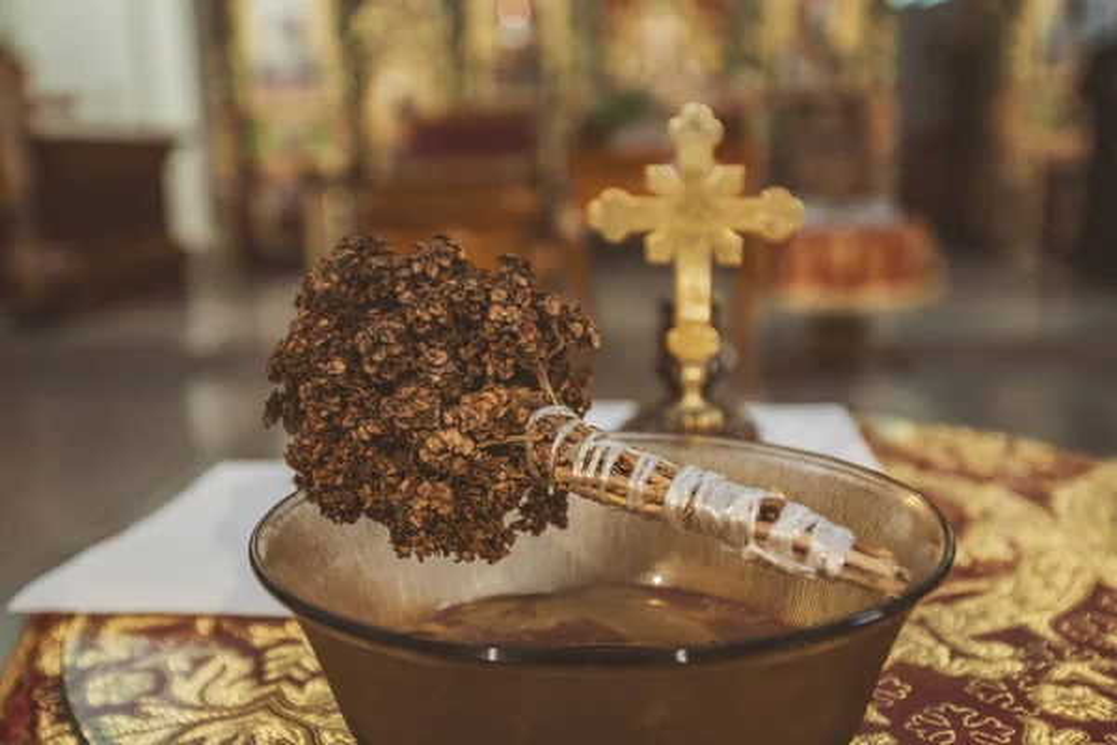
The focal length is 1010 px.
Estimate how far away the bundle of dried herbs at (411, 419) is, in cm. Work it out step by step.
Edges: (266, 400), (590, 398)
Physical span ≈ 15.3 cm
Apparent span = √((590 − 266)² + (400 − 398)²) = 324 px
Distance = focal length × physical span ÷ apparent span = 1010 × 15.3 ÷ 324 = 47.7 cm
